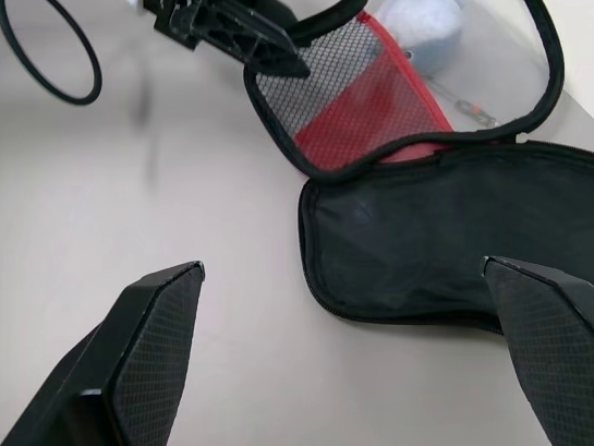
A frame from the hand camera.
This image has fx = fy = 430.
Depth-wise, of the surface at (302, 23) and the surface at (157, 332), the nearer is the surface at (157, 332).
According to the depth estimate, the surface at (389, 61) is 11.8 in from the camera.
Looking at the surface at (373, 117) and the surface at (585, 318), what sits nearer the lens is the surface at (585, 318).
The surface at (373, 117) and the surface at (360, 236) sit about 3.4 in from each other.
